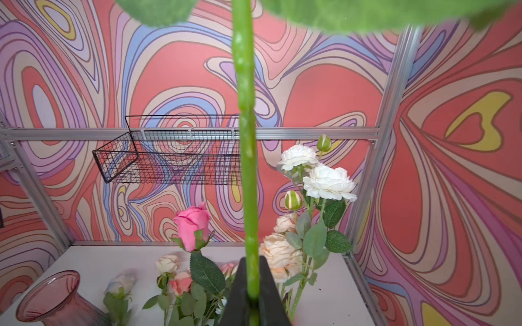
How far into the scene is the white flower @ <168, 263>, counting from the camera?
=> 60.0 cm.
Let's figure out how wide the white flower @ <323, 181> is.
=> 4.3 cm.
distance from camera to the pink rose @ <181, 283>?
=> 57.6 cm.
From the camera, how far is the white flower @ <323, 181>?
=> 26.4 cm.
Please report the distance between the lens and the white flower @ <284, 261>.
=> 26.6 cm.
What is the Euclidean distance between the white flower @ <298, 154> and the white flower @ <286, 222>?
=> 11.4 cm.
